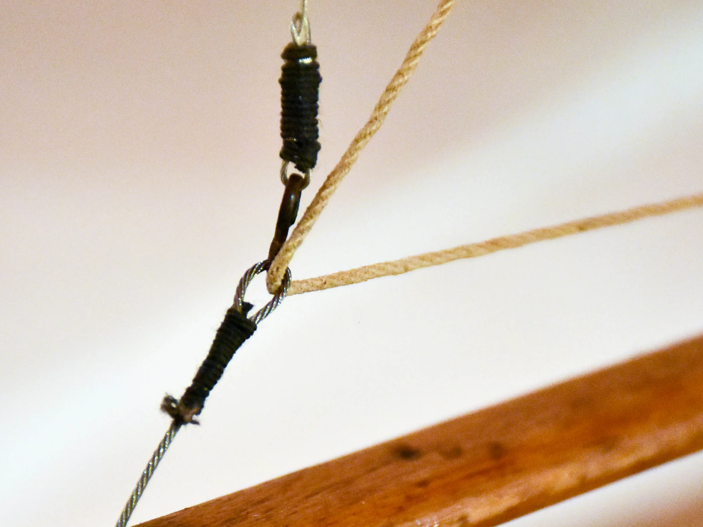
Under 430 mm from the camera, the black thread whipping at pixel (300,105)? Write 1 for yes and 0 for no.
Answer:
1
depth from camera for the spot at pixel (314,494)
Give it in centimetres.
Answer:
23.1 cm
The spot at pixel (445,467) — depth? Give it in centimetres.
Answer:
24.7 cm
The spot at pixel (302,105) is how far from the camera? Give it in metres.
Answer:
0.220 m
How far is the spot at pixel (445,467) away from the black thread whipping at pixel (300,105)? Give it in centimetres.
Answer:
9.0 cm
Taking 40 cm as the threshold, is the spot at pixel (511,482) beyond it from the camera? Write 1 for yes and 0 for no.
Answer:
0
